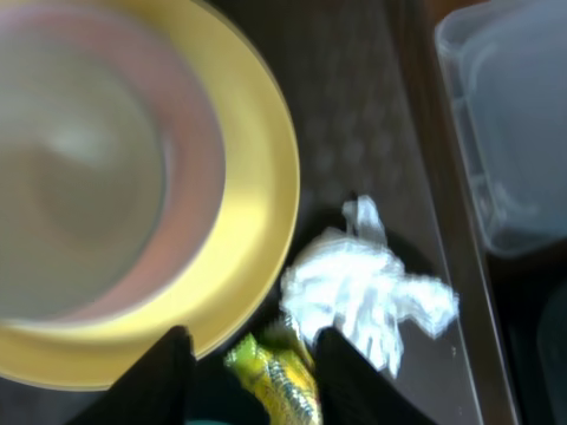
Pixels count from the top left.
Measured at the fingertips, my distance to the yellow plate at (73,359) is 12.0 cm.
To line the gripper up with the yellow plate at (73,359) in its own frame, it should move 8.1 cm to the left and 6.7 cm down.
